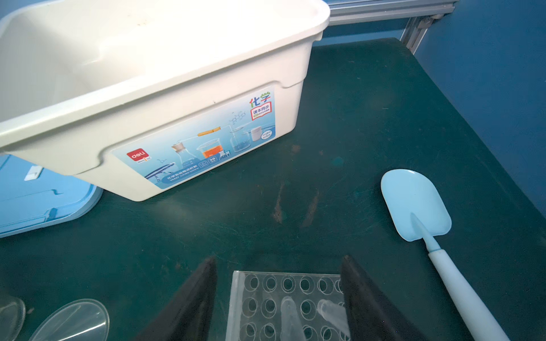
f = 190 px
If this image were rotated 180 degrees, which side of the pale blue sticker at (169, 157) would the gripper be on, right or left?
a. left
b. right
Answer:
a
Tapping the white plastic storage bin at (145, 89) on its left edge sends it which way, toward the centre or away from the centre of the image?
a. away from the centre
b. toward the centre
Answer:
b
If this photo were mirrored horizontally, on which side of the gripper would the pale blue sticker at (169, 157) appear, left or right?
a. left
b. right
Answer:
b
